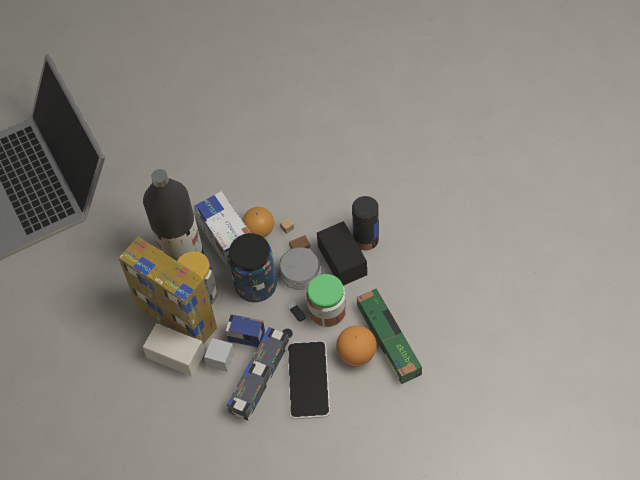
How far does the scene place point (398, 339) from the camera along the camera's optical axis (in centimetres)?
233.2

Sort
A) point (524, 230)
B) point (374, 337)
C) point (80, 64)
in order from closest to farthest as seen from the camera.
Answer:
point (374, 337) → point (524, 230) → point (80, 64)

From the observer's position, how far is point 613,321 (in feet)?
7.784

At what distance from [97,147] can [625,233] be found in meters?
1.095

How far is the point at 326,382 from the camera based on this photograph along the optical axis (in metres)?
2.326

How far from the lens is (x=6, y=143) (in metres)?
2.649

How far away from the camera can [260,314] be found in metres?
2.418

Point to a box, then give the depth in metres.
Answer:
(258, 374), 2.306 metres

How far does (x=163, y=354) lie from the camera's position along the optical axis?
7.621ft

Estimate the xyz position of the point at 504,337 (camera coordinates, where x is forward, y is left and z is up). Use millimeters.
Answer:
(2366, -364, -192)

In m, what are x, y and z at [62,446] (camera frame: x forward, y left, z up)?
(2.294, 0.493, -0.395)

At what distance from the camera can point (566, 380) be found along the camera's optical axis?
2.314 m

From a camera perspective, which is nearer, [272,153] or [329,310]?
[329,310]

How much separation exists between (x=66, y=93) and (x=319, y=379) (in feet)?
2.622

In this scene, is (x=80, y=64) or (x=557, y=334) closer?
(x=557, y=334)

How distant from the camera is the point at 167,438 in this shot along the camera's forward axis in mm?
2292

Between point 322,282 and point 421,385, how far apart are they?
0.277 metres

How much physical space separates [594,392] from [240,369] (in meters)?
0.686
